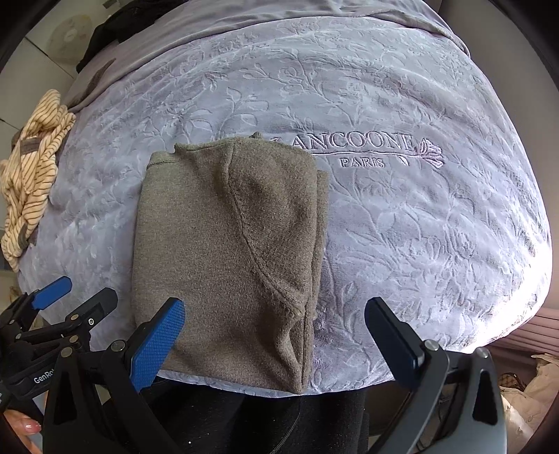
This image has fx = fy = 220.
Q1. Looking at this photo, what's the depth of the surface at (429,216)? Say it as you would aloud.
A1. Two hundred millimetres

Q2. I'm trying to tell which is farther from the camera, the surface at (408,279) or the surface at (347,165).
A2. The surface at (347,165)

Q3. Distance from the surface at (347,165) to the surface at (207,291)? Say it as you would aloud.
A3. Two hundred one millimetres

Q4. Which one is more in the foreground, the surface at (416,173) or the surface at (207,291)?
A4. The surface at (207,291)

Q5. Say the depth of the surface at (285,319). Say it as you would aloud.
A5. One hundred sixty-three millimetres

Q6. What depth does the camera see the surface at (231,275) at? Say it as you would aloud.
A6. One hundred eighty-two millimetres

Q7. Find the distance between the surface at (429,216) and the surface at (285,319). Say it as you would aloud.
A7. One hundred ninety-five millimetres

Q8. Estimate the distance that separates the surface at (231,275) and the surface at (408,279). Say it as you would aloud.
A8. One hundred seventy millimetres

